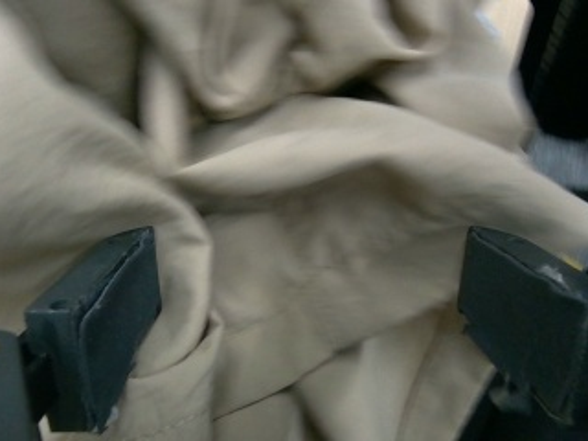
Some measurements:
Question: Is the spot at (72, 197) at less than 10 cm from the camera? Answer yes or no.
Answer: yes

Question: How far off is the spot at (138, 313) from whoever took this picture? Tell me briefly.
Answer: Roughly 8.4 cm.

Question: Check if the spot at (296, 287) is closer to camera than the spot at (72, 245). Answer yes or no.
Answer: no

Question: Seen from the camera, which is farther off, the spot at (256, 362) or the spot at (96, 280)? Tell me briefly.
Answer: the spot at (256, 362)

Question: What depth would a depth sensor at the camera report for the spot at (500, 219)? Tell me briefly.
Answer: Around 9.8 cm.

